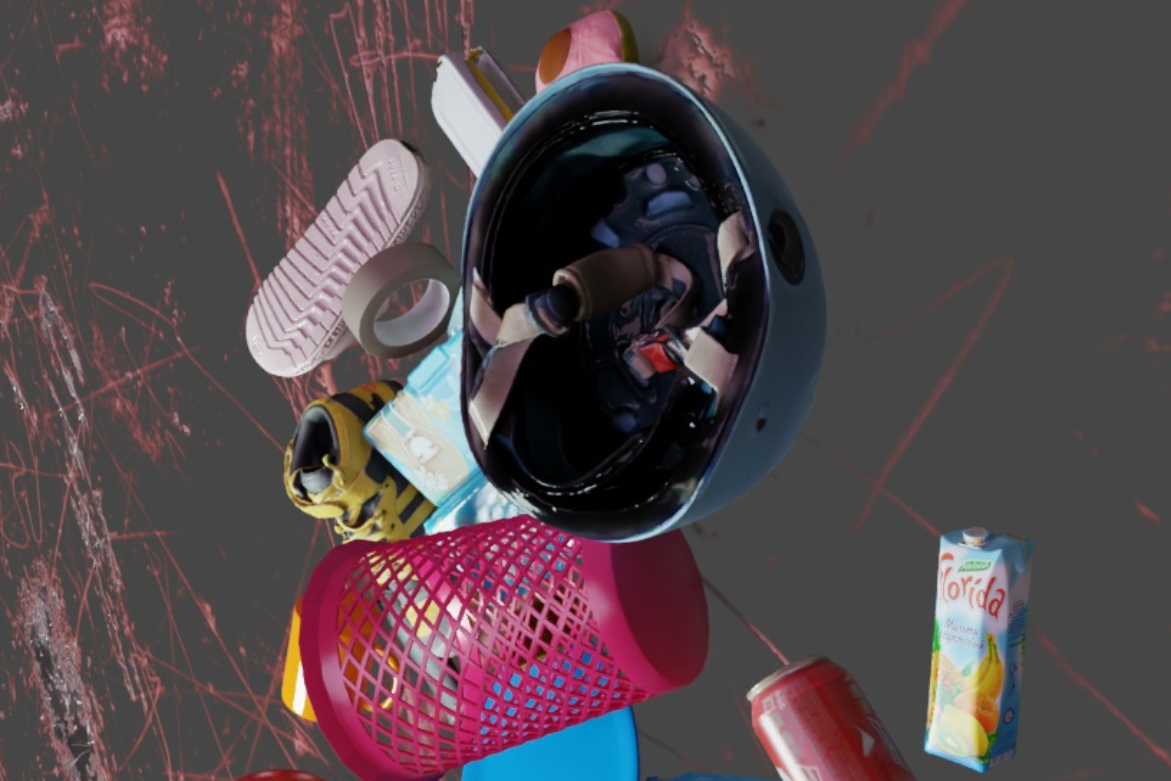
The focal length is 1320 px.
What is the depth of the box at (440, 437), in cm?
94.9
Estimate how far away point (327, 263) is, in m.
1.08
